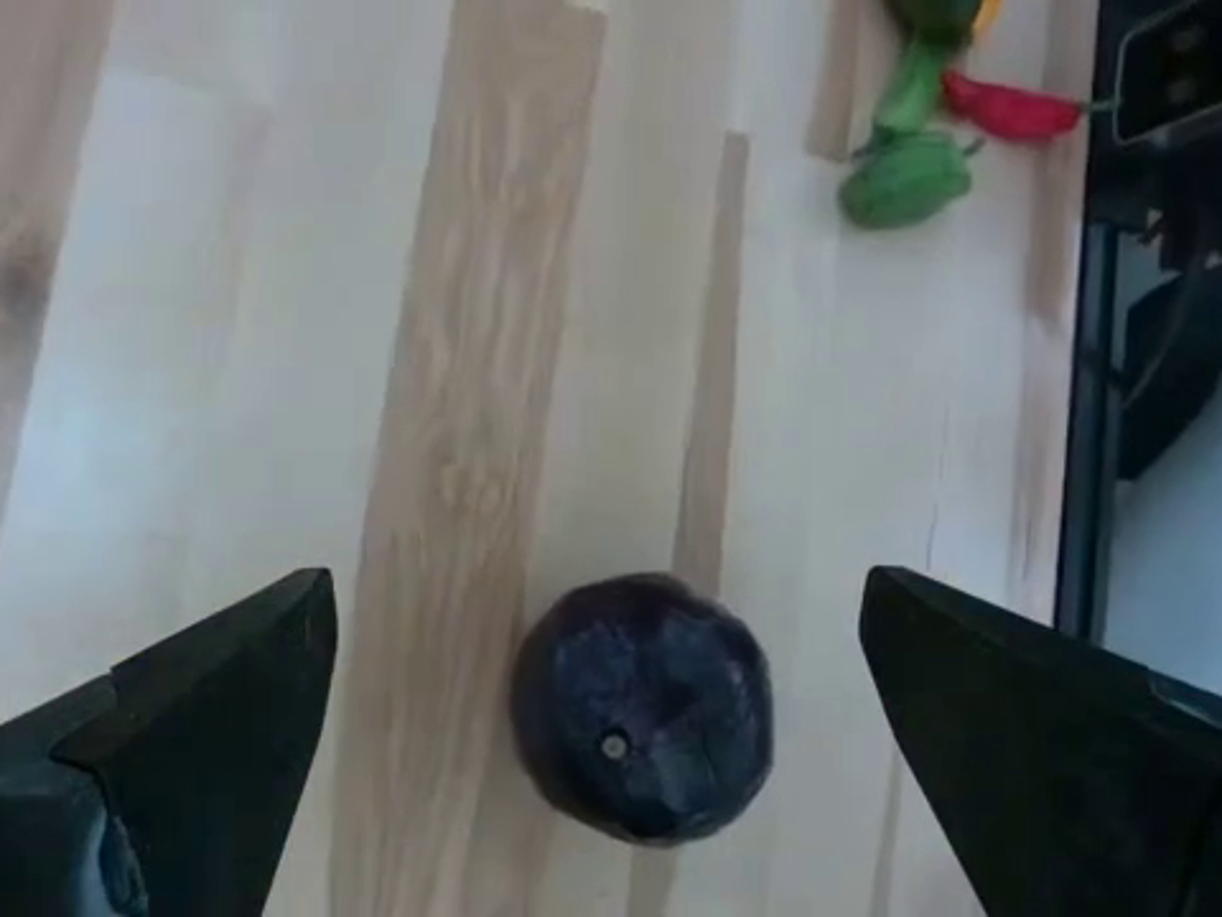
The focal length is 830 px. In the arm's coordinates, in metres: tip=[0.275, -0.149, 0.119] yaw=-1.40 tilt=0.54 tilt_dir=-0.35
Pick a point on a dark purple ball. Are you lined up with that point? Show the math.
Dark purple ball: at (640, 706)
Going straight down, the gripper lands at: (434, 583)
Error right in the image ≈ 0.039 m
Error up in the image ≈ -0.027 m
Image right, in the arm's axes = (cos(yaw), sin(yaw)) = (cos(-1.40), sin(-1.40)) = (0.170, -0.985)
Image up, in the arm's axes = (-sin(yaw), cos(yaw)) = (0.985, 0.170)
Move = error right × image right + error up × image up = 0.039 × (0.170, -0.985) + (-0.027) × (0.985, 0.170) = (-0.020, -0.043) m
New position = tip + move = (0.275, -0.149) + (-0.020, -0.043) = (0.255, -0.192) m
Length of the move = √((-0.020)² + (-0.043)²) = 0.047 m
Lined up (within 0.02 m)? 0.047 ≥ 0.02, so no
